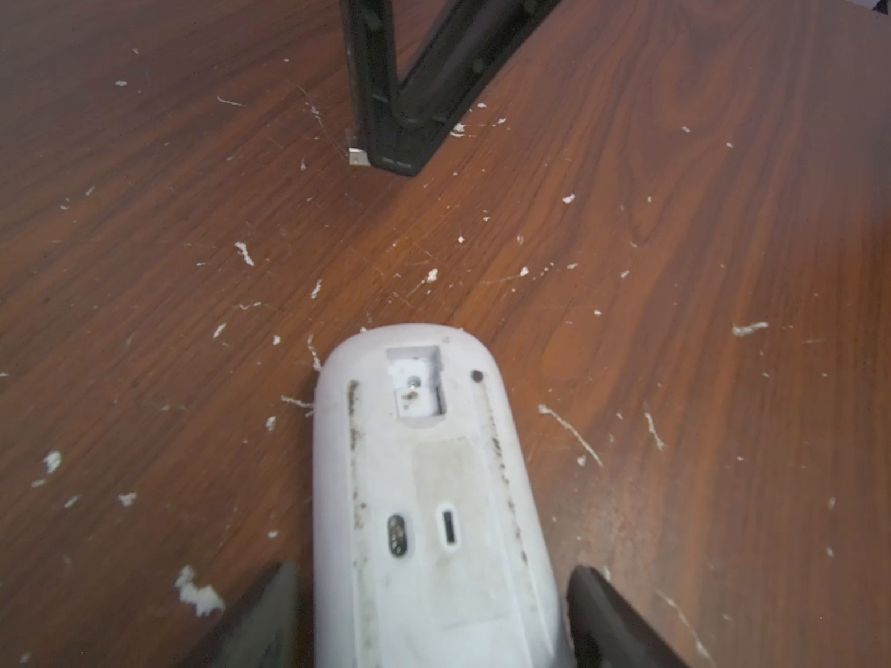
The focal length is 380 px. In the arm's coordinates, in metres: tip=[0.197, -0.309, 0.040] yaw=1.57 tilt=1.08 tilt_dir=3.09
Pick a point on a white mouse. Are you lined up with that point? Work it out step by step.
White mouse: at (427, 488)
Going straight down, the gripper lands at: (430, 569)
Offset right in the picture ≈ -0.001 m
Offset up in the picture ≈ 0.014 m
Picture right, in the arm's axes = (cos(yaw), sin(yaw)) = (cos(1.57), sin(1.57)) = (0.001, 1.000)
Picture up, in the arm's axes = (-sin(yaw), cos(yaw)) = (-1.000, 0.001)
Move = offset right · picture right + offset up · picture up = -0.001 · (0.001, 1.000) + 0.014 · (-1.000, 0.001) = (-0.014, -0.001) m
Target = tip + move = (0.197, -0.309) + (-0.014, -0.001) = (0.183, -0.310) m
Length of the move = √((-0.014)² + (-0.001)²) = 0.014 m
Lined up (within 0.02 m)? 0.014 < 0.02, so yes
